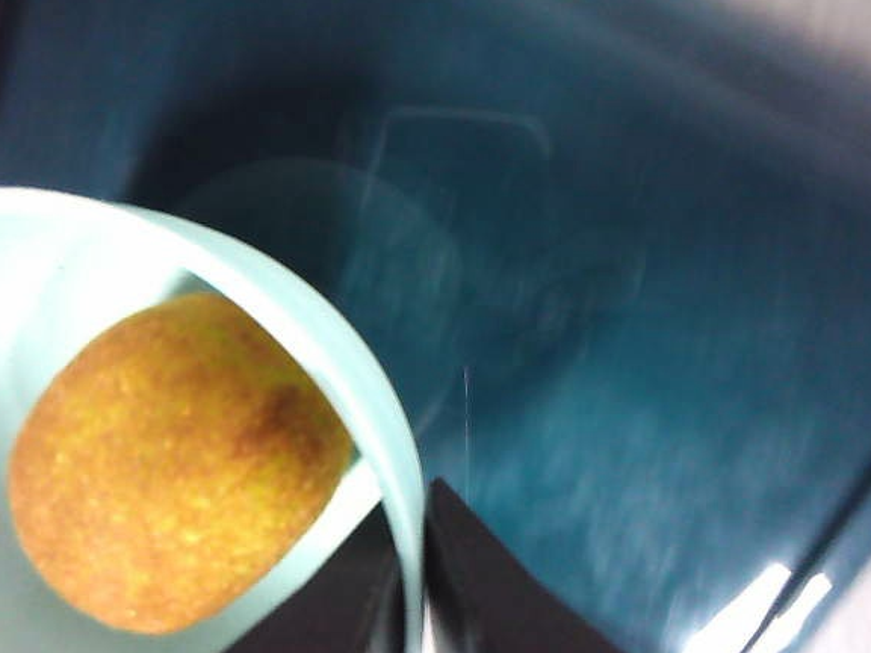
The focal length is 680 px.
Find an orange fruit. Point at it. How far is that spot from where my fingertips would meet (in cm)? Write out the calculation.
Where the fingertips would meet: pixel (421, 503), depth ≈ 12.3 cm
Orange fruit: pixel (183, 451), depth ≈ 10.8 cm
Ahead = object depth - fingertip depth = 10.8 - 12.3 = -1.5 cm
Right of the fingertips ≈ -3.8 cm
Down from the fingertips ≈ -1.2 cm
Total distance = √(ahead² + right² + down²) = √((-1.5)² + (-3.8)² + (-1.2)²) = 4.3 cm
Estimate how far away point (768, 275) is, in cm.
16.7
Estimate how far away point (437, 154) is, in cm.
16.6
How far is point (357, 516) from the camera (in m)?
0.138
